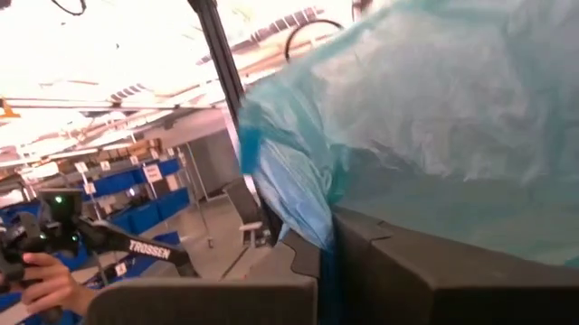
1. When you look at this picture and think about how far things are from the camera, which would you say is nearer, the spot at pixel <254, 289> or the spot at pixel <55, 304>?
The spot at pixel <254, 289>.
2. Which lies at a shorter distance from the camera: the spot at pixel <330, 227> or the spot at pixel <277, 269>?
The spot at pixel <277, 269>.
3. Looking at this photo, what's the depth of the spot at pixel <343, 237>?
Around 7.6 centimetres.
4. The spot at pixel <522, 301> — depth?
Around 3.4 centimetres.
